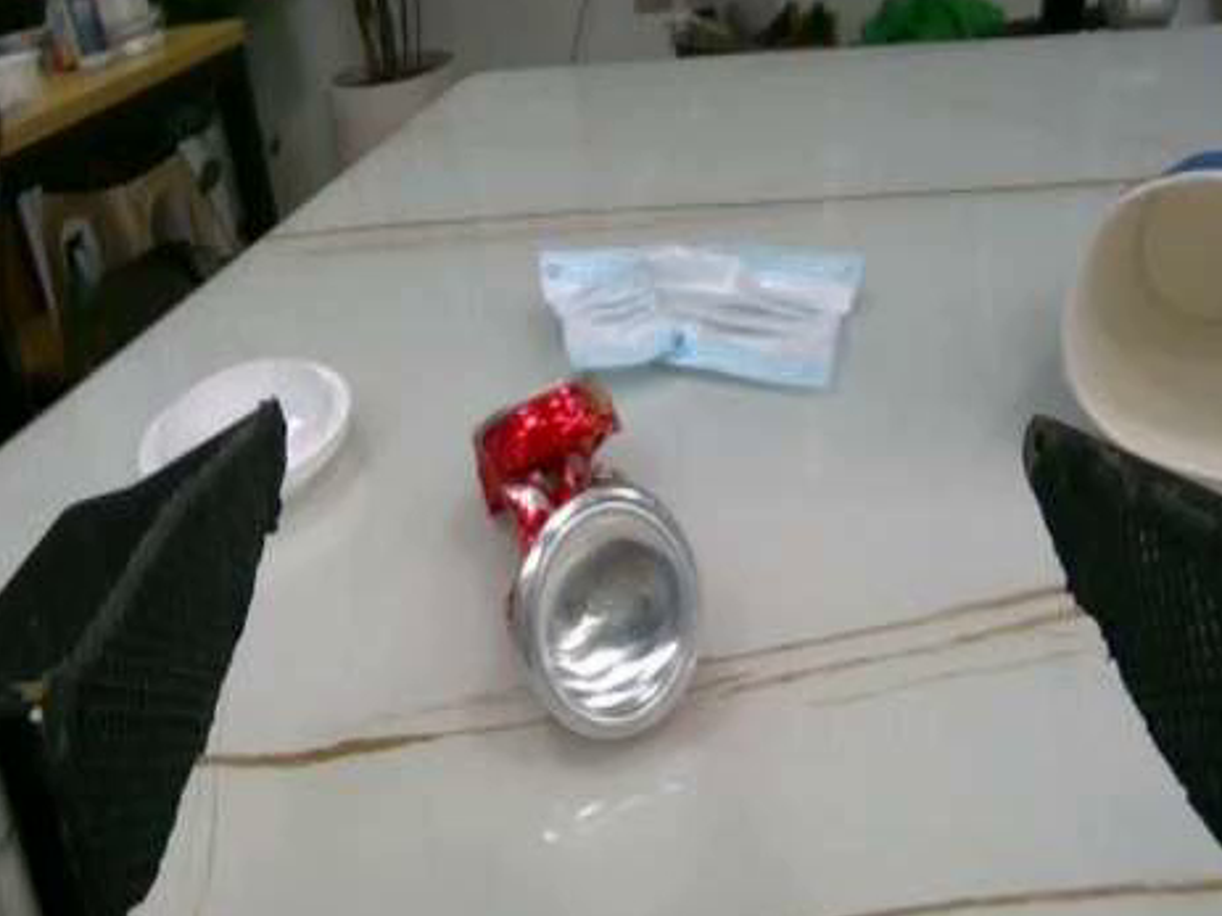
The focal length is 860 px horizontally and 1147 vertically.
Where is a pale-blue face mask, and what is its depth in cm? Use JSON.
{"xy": [737, 310], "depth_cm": 43.5}
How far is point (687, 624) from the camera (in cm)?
24.9
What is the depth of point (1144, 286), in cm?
31.1
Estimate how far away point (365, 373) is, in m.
0.446
